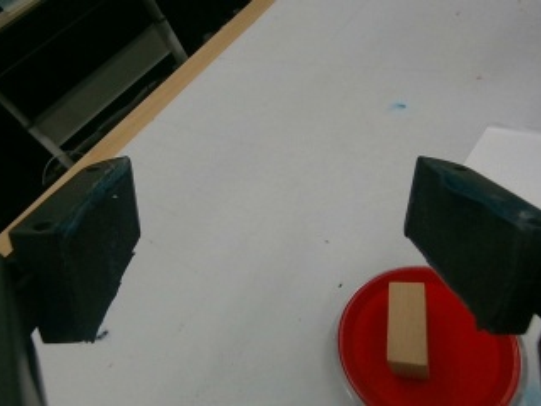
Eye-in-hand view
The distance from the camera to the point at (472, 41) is thirty-one centimetres.
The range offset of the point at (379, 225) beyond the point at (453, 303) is six centimetres.
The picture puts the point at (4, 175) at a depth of one hundred forty-five centimetres.
